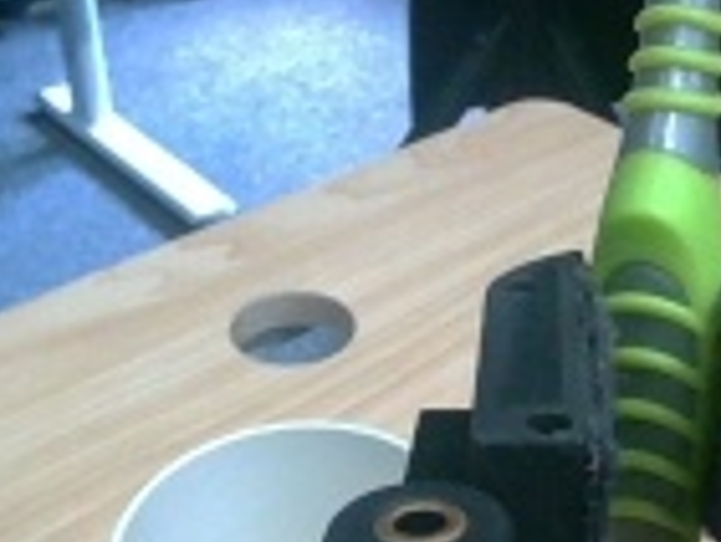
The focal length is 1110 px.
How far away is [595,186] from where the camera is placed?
0.556 meters

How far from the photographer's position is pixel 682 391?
0.097 m

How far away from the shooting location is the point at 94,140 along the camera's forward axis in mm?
1876

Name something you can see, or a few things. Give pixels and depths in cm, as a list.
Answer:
- cup (232, 534): 27.1 cm
- toothbrush (657, 253): 9.9 cm

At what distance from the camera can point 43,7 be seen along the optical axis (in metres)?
2.406

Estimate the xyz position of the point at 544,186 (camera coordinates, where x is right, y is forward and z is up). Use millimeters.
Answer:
(94, 556, 43)

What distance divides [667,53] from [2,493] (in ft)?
1.078

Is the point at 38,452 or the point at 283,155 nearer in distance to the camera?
the point at 38,452

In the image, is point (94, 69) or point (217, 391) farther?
point (94, 69)

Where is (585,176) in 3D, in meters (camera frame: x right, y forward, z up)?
(0.117, 0.566, 0.049)

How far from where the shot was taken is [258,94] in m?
2.133

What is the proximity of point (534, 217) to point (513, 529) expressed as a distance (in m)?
0.465

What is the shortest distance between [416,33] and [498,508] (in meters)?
1.608

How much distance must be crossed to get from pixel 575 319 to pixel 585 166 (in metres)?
0.496

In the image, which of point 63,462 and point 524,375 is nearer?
point 524,375

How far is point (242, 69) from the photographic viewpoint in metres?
2.232

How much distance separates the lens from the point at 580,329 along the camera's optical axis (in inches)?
3.67

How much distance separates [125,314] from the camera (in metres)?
0.470
